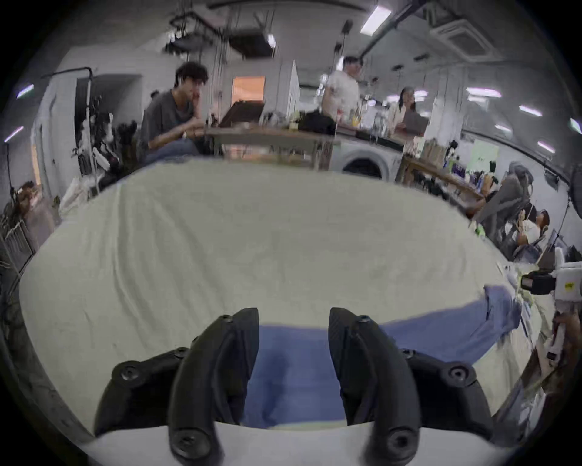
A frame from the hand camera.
viewer distance to the point at [174, 234]: 29.6 centimeters
the point at [198, 157] camera distance: 85.0 centimeters
measured distance the point at [420, 168] to the point at [322, 115]: 89.7 centimeters
